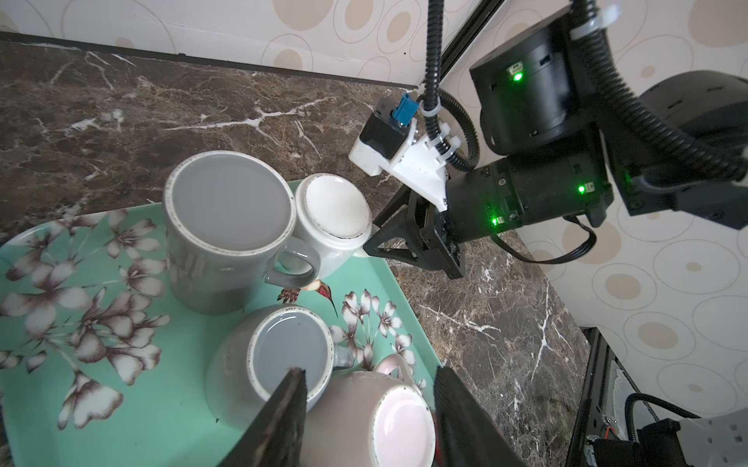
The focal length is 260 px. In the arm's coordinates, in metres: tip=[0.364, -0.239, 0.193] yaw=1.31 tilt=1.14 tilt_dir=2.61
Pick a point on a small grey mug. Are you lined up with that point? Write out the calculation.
Small grey mug: at (282, 355)
Spot straight below the gripper: (265, 406)
Gap right in the image ≈ -0.016 m (measured in the arm's xy plane; from this camera angle, the point appears right of the landing spot)
Gap up in the image ≈ 0.020 m
Image right, in the arm's axes = (cos(yaw), sin(yaw)) = (cos(1.31), sin(1.31)) = (0.258, 0.966)
Image up, in the arm's axes = (-sin(yaw), cos(yaw)) = (-0.966, 0.258)
Move = gap right * image right + gap up * image up = -0.016 * (0.258, 0.966) + 0.020 * (-0.966, 0.258) = (-0.023, -0.010) m
Target = tip + move = (0.364, -0.239) + (-0.023, -0.010) = (0.341, -0.249) m
Distance to move = sqrt((-0.023)^2 + (-0.010)^2) = 0.025 m
Lined up (within 0.02 m)? 0.025 >= 0.02, so no
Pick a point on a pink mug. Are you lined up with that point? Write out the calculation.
Pink mug: at (377, 421)
Spot straight below the gripper: (265, 406)
Gap right in the image ≈ 0.047 m
Gap up in the image ≈ -0.011 m
Image right, in the arm's axes = (cos(yaw), sin(yaw)) = (cos(1.31), sin(1.31)) = (0.258, 0.966)
Image up, in the arm's axes = (-sin(yaw), cos(yaw)) = (-0.966, 0.258)
Move = gap right * image right + gap up * image up = 0.047 * (0.258, 0.966) + (-0.011) * (-0.966, 0.258) = (0.023, 0.043) m
Target = tip + move = (0.364, -0.239) + (0.023, 0.043) = (0.387, -0.196) m
Distance to move = sqrt(0.023^2 + 0.043^2) = 0.049 m
Lined up (within 0.02 m)? 0.049 >= 0.02, so no
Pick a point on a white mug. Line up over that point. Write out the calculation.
White mug: at (336, 211)
Spot straight below the gripper: (265, 406)
Gap right in the image ≈ 0.017 m
Gap up in the image ≈ 0.145 m
Image right, in the arm's axes = (cos(yaw), sin(yaw)) = (cos(1.31), sin(1.31)) = (0.258, 0.966)
Image up, in the arm's axes = (-sin(yaw), cos(yaw)) = (-0.966, 0.258)
Move = gap right * image right + gap up * image up = 0.017 * (0.258, 0.966) + 0.145 * (-0.966, 0.258) = (-0.136, 0.054) m
Target = tip + move = (0.364, -0.239) + (-0.136, 0.054) = (0.228, -0.185) m
Distance to move = sqrt((-0.136)^2 + 0.054^2) = 0.146 m
Lined up before moving (within 0.02 m)? 0.146 >= 0.02, so no
